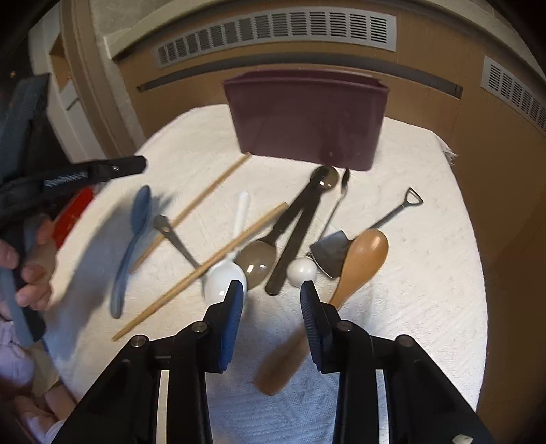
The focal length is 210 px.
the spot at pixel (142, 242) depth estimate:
19 cm.
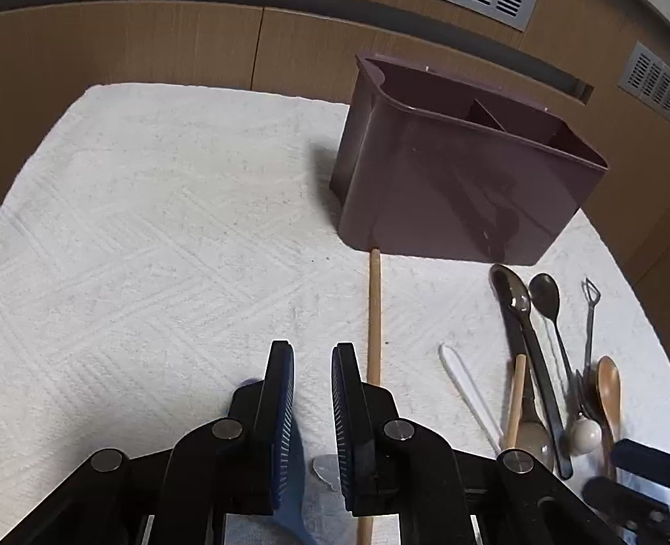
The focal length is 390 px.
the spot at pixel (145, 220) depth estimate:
23 cm.
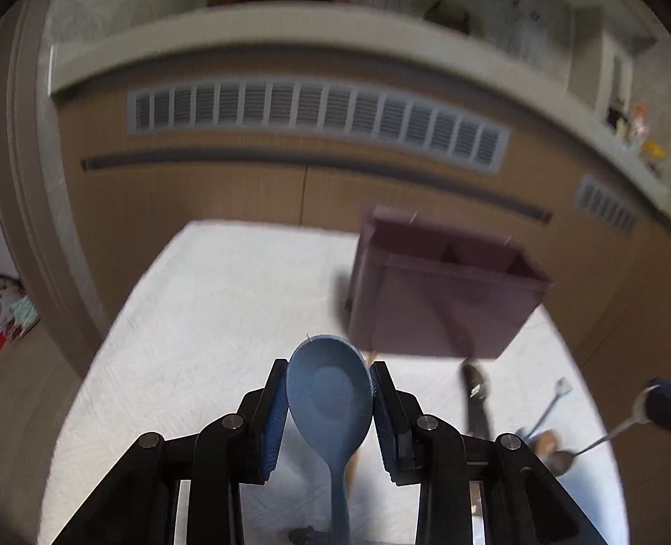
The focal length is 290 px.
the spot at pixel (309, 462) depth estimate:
16 cm.
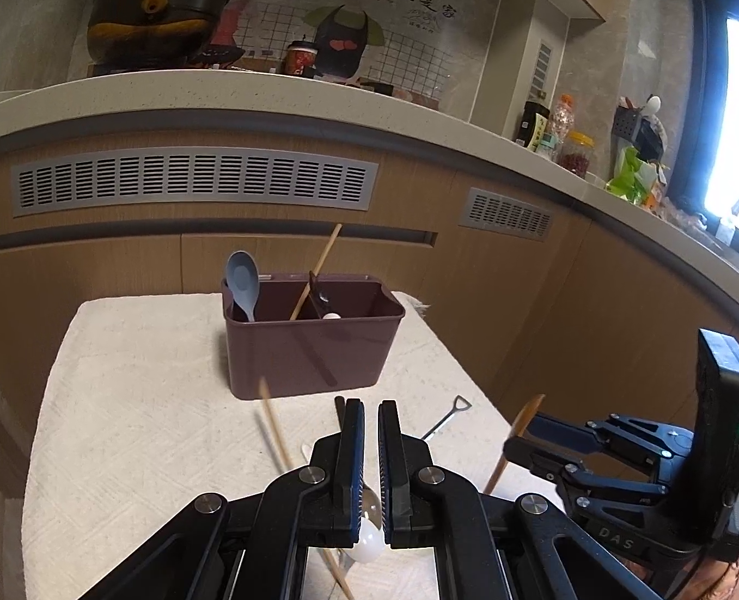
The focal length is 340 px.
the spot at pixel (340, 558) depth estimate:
21 cm.
